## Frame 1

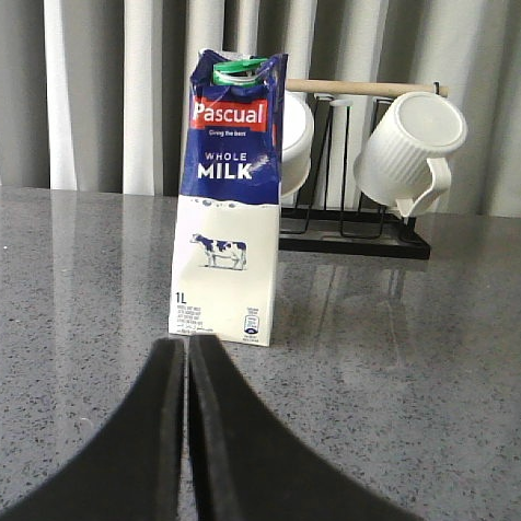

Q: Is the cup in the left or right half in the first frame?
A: right
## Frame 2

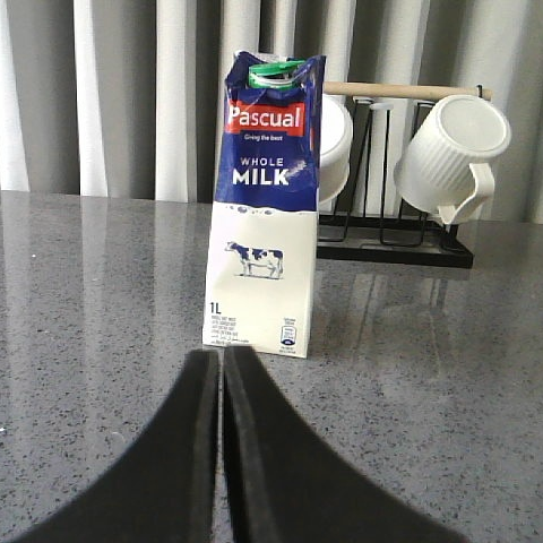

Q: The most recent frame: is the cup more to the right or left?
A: right
